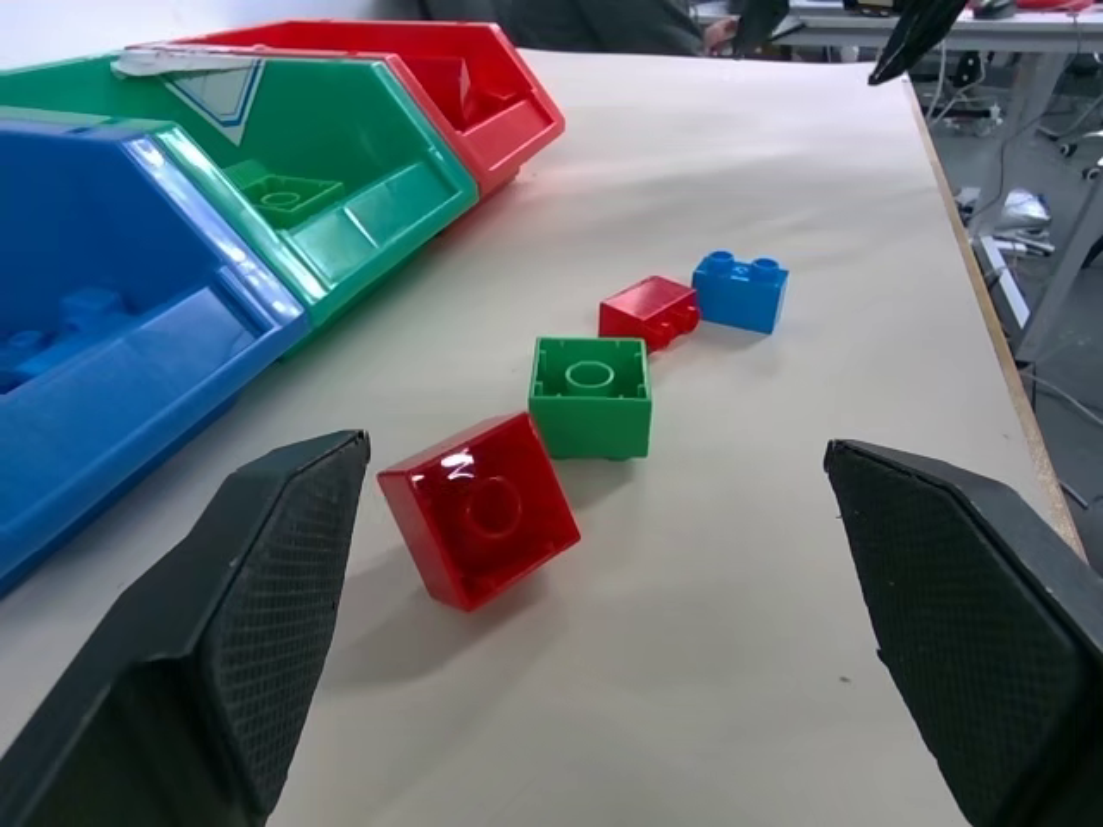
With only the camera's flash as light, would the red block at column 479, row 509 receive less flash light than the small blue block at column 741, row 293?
no
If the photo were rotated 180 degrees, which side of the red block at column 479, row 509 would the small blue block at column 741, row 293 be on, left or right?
left
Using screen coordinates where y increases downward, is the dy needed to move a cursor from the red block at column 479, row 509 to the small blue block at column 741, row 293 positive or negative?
negative
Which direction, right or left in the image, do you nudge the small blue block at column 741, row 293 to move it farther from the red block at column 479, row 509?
right
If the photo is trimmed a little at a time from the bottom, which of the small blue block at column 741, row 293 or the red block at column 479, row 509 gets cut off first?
the red block
